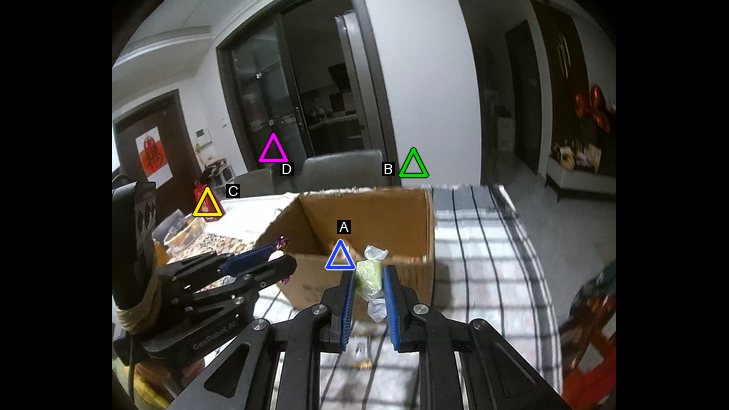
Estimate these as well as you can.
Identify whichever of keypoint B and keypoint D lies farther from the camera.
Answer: keypoint D
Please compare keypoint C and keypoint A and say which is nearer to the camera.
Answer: keypoint A
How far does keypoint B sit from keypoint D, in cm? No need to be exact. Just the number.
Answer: 133
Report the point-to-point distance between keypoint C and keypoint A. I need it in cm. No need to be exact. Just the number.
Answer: 82
